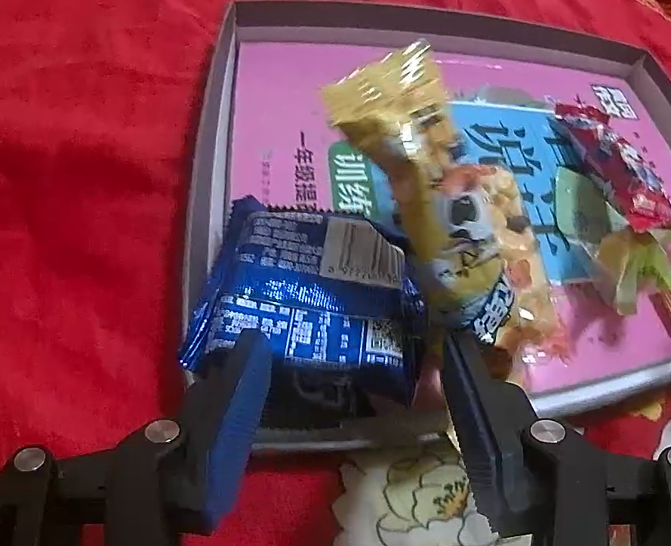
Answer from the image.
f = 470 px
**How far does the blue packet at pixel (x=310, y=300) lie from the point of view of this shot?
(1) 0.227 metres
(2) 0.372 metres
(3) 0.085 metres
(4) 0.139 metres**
4

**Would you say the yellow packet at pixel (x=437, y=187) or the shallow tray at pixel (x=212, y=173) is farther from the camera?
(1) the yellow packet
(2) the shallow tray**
2

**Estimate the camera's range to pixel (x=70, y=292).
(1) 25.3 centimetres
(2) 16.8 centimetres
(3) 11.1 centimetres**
2

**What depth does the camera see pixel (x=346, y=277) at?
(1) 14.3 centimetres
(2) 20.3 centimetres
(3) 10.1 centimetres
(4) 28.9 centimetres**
1

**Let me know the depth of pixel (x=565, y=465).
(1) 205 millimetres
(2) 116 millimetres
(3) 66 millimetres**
3

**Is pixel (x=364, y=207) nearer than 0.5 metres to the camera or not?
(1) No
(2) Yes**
2

